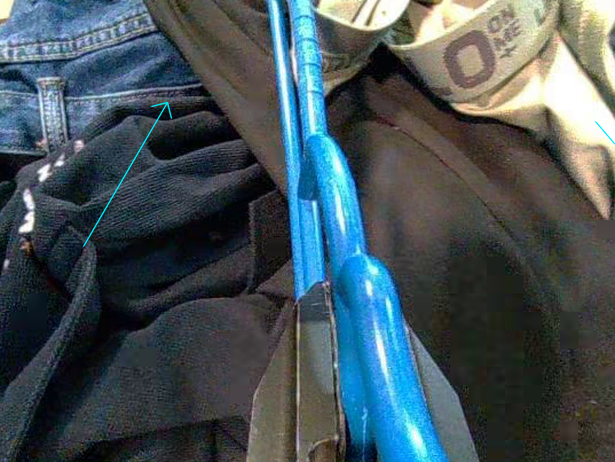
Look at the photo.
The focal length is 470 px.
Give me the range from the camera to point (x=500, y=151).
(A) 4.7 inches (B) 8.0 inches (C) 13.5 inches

B

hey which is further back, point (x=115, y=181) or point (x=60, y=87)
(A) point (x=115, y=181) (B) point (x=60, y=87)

B

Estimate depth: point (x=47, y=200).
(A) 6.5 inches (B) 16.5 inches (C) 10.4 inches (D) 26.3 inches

A

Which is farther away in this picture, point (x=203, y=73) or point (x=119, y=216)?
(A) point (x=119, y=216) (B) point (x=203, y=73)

B

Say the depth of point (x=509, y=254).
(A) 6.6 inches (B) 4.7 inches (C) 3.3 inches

A

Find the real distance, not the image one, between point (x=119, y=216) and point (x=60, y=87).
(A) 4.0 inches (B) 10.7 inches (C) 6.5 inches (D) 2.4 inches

C

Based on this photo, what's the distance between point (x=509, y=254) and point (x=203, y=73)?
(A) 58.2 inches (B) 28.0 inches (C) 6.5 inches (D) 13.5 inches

C

